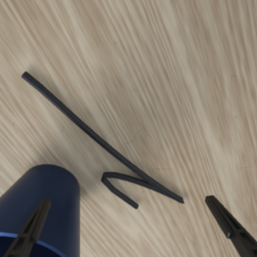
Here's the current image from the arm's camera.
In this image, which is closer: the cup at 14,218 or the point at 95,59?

cup at 14,218

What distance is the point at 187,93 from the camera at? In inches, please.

6.1

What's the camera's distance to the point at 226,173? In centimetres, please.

19.5

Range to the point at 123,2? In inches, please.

4.9

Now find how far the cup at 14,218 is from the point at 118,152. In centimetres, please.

9.4

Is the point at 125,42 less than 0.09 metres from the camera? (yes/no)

no

